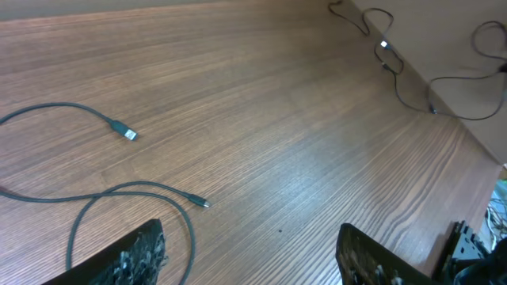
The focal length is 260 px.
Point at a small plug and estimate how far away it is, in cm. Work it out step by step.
Location: (119, 127)
Edges: (111, 122), (136, 137)
Apparent span = √((136 - 111)² + (137 - 122)²) = 29 px
True span ≈ 4.3 cm
Depth = focal length · true span / apparent span = 260 · 4.3 / 29 = 38.6 cm
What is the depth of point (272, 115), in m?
0.506
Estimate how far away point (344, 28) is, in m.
0.801
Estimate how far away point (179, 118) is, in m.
0.421
